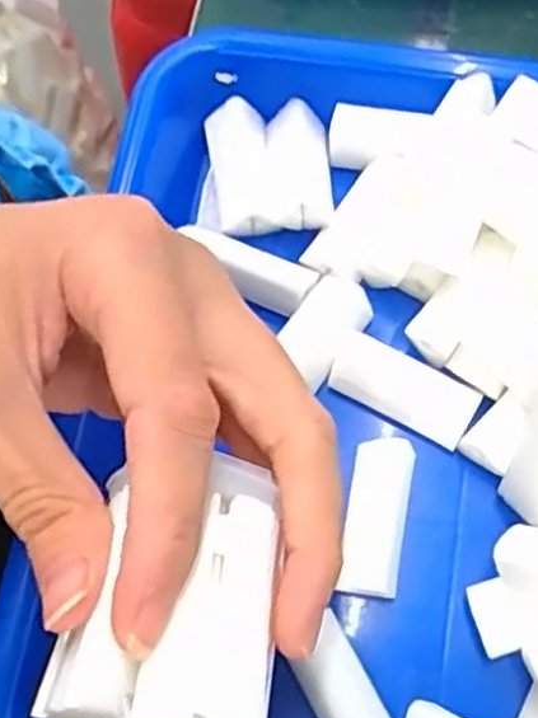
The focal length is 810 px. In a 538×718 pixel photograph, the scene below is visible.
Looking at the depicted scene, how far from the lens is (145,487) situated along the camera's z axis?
14.7 centimetres

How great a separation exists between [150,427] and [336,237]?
0.449 feet

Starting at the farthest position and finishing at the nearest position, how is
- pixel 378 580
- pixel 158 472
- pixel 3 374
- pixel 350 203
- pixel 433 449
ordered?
pixel 350 203, pixel 433 449, pixel 378 580, pixel 3 374, pixel 158 472

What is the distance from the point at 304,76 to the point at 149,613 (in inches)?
8.06

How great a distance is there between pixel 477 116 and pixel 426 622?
162 mm

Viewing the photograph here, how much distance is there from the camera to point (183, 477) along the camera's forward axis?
147 mm

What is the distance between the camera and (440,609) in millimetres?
226

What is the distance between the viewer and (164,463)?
0.147m

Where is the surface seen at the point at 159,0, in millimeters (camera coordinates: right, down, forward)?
(-89, -302, 744)

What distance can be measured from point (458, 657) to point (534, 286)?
111 millimetres

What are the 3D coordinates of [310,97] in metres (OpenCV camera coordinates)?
(0.015, -0.089, 0.289)

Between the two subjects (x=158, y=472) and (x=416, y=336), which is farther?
(x=416, y=336)

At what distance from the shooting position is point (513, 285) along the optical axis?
23.8cm

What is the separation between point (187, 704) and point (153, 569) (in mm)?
26

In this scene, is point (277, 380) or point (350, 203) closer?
point (277, 380)

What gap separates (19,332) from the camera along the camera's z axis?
6.73 inches

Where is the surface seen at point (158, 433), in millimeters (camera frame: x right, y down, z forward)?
(-20, 14, 149)

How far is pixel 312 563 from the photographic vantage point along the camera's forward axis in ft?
0.530

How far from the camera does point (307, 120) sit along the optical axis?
0.950 feet

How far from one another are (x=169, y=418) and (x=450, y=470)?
12.1 centimetres

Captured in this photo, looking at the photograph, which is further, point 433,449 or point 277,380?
point 433,449

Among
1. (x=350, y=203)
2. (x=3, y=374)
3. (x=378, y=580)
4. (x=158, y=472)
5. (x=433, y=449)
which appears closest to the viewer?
(x=158, y=472)

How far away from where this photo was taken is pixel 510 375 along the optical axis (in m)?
0.233
